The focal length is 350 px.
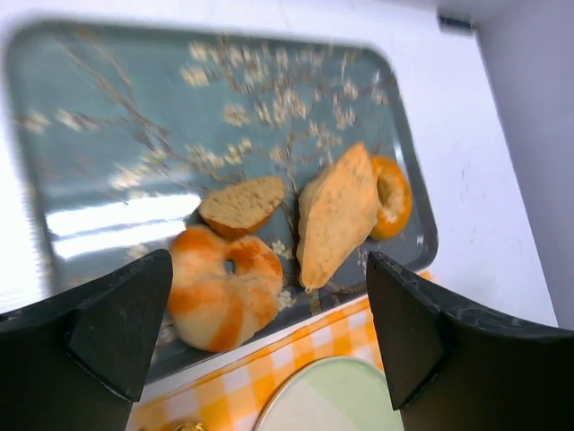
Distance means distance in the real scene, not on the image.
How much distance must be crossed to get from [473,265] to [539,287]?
0.633 feet

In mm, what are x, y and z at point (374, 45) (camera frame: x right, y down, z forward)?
(136, -251, 506)

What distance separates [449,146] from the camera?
1.826ft

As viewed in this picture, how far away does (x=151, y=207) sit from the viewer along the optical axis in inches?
12.14

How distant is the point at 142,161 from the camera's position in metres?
0.311

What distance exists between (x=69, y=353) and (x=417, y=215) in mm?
471

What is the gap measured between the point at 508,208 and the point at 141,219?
607 millimetres

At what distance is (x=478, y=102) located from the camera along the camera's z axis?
2.047ft

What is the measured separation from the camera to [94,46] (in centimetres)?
30.6

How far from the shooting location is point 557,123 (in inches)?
24.99

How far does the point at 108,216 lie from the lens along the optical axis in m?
0.290

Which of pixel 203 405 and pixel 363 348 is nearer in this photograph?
pixel 203 405

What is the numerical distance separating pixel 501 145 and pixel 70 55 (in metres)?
0.679

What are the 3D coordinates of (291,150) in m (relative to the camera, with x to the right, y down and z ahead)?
(0.012, -0.077, 0.395)

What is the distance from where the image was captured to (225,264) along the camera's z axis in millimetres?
330

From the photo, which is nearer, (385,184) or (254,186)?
(254,186)

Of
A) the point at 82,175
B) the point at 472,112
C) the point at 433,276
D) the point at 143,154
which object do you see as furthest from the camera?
the point at 472,112

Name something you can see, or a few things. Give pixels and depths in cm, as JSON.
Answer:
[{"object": "slice", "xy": [240, 204], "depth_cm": 32.0}, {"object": "bun", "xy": [221, 287], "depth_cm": 28.5}]
